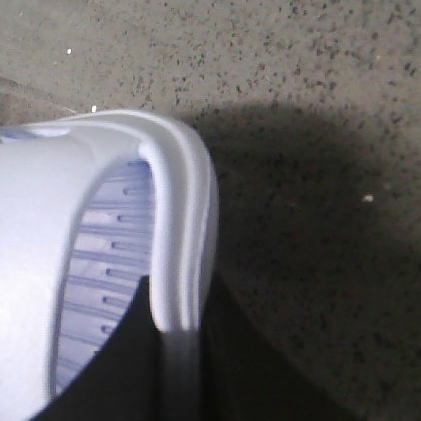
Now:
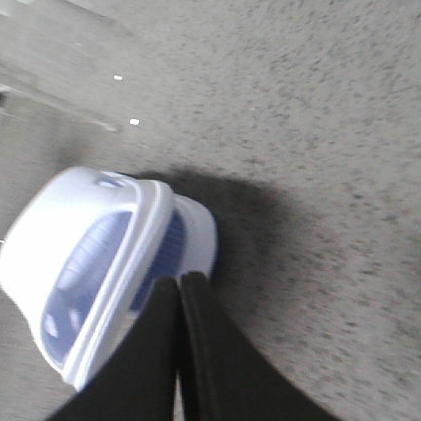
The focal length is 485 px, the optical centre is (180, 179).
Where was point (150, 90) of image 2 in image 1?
[109, 65]
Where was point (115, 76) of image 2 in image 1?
[64, 50]
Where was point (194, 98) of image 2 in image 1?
[169, 71]
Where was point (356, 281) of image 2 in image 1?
out of view
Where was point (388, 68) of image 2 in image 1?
out of view
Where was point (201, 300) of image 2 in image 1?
on the gripper
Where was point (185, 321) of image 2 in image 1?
on the gripper
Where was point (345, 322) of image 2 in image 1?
out of view
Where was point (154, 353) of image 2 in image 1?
on the gripper
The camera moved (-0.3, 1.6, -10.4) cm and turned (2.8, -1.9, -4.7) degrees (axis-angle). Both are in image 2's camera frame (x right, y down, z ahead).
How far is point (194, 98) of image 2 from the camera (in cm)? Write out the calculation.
In image 1: (169, 71)
Lens distortion: small
With the camera's turn undone = (169, 71) rotated by (-2.8, 1.9, 4.7) degrees = (193, 96)
Disparity in y = 96 − 98 = -2 px, too small to triangulate
Estimated depth ≈ 36.0 cm
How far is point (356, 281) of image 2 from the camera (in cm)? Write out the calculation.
In image 1: out of view, so can't triangulate
Estimated depth ≈ 21.1 cm
